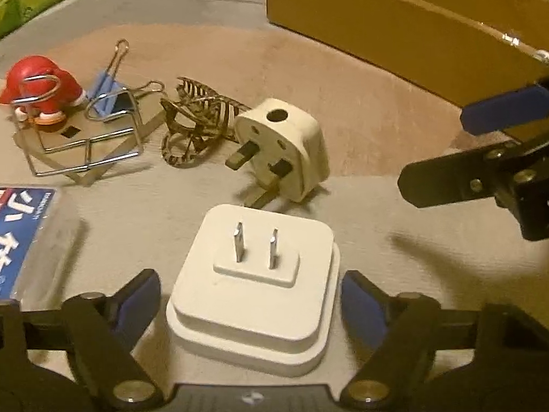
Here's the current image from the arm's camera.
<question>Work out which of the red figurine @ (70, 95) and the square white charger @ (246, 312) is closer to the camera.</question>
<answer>the square white charger</answer>
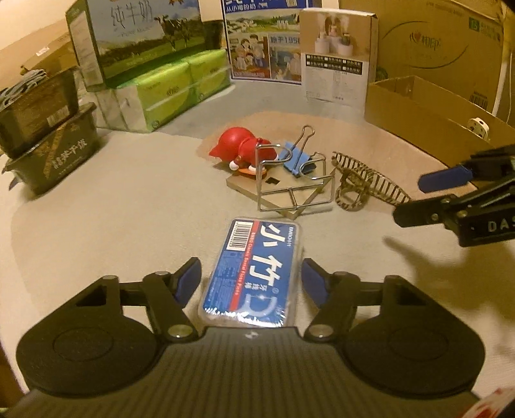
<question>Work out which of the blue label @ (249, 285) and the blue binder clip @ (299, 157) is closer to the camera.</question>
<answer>the blue label</answer>
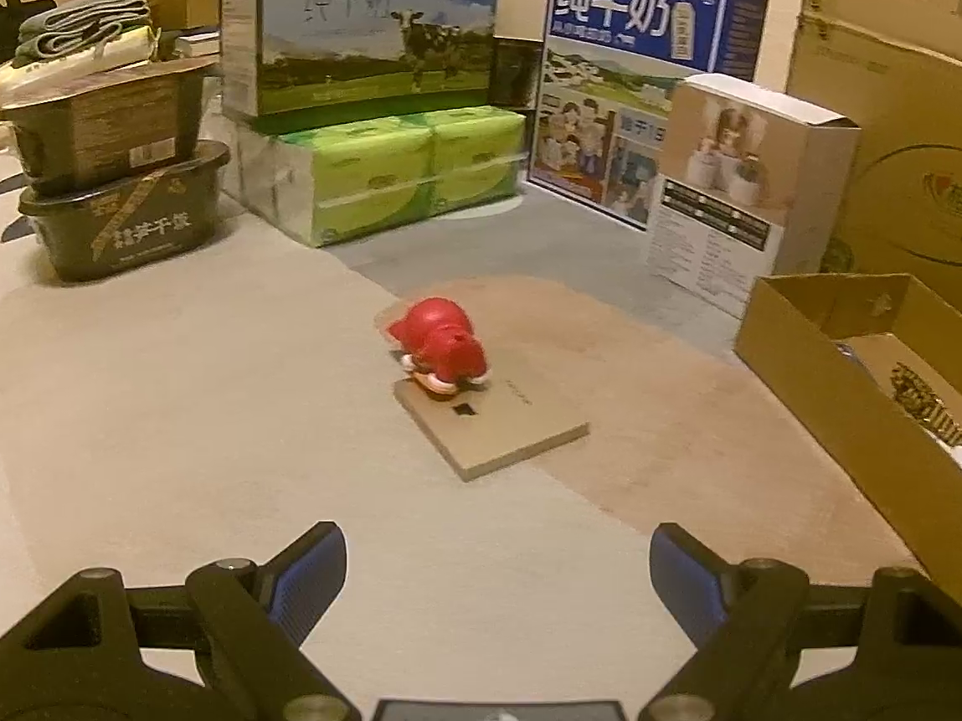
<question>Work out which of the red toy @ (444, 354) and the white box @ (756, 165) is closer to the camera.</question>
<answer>the red toy</answer>
